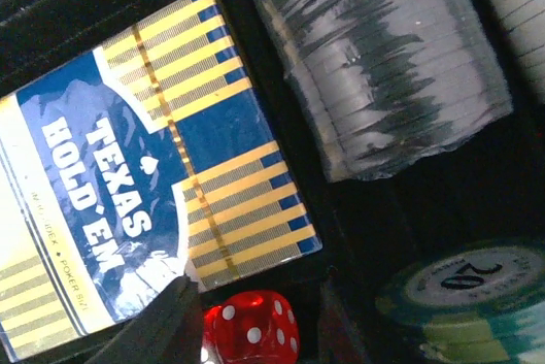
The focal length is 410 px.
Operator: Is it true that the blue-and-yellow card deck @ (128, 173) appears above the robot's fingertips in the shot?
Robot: yes
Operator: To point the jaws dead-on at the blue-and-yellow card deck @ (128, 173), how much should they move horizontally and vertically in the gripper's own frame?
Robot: left: 1.2 in, up: 1.0 in
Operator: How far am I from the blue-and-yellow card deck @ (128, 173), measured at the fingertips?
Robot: 1.7 in
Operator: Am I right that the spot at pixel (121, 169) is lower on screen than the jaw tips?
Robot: no
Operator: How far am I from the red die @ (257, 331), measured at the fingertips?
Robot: 0.3 in
